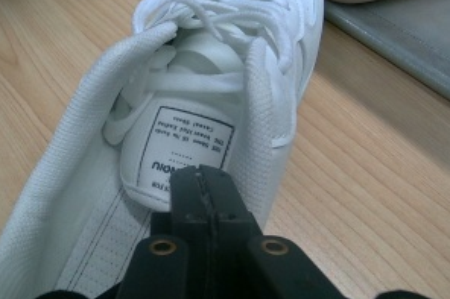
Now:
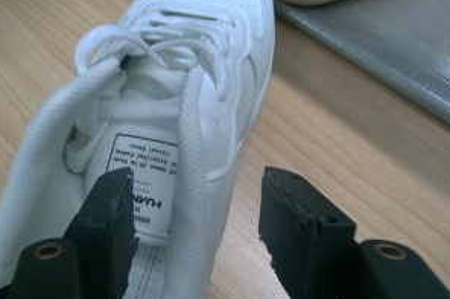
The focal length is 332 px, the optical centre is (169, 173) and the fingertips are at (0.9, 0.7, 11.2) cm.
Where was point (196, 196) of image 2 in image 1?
[261, 162]
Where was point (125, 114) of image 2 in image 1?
[173, 86]
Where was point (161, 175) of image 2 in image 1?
[204, 150]
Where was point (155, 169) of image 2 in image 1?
[198, 143]
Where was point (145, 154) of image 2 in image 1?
[188, 128]
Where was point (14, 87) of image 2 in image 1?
[48, 67]
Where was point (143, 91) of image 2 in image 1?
[190, 67]
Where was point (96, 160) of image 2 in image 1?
[136, 131]
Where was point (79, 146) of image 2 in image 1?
[118, 117]
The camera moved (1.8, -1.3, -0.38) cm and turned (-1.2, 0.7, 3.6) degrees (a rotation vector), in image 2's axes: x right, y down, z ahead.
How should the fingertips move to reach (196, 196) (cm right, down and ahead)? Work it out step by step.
In image 1: (261, 162)
Lens distortion: small
Corrected for the turn = (261, 162) rotated by (1.2, -0.7, -3.6) degrees = (256, 149)
Disparity in x = 256 - 196 = 60 px
Pixels from centre = 256 - 169 = 87 px
Depth = (focal length * move right - pixels from centre * move ahead) / disparity = (332 * 1.8 - 87 * (-0.38)) / 60 = (597.6 - (-33.06)) / 60 = 630.66 / 60 = 10.5 cm
Right of the camera = (x - centre x) * depth / focal length = (196 - 169) * 10.5 / 332 = 0.9 cm
Down from the camera = (y - centre y) * depth / focal length = (196 - 173) * 10.5 / 332 = 0.7 cm
Offset = (right, down, depth) - fingertips = (0.9, 0.7, 10.5) - (0.9, 0.7, 11.2) = (0.0, 0.0, -0.7) cm
Would closing now pinch that exact spot? yes
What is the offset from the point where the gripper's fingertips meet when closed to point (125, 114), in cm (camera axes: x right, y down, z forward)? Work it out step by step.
In image 1: (173, 86)
Lens distortion: small
Corrected for the turn = (173, 86) rotated by (1.2, -0.7, -3.6) degrees = (163, 79)
Disparity in x = 163 - 125 = 38 px
Pixels from centre = 163 - 169 = -6 px
Depth = (focal length * move right - pixels from centre * move ahead) / disparity = (332 * 1.8 - (-6) * (-0.38)) / 38 = (597.6 - 2.28) / 38 = 595.32 / 38 = 15.7 cm
Right of the camera = (x - centre x) * depth / focal length = (125 - 169) * 15.7 / 332 = -2.1 cm
Down from the camera = (y - centre y) * depth / focal length = (114 - 173) * 15.7 / 332 = -2.8 cm
Offset = (right, down, depth) - fingertips = (-2.1, -2.8, 15.7) - (0.9, 0.7, 11.2) = (-3.0, -3.5, 4.5) cm
Would closing now pinch that exact spot? no
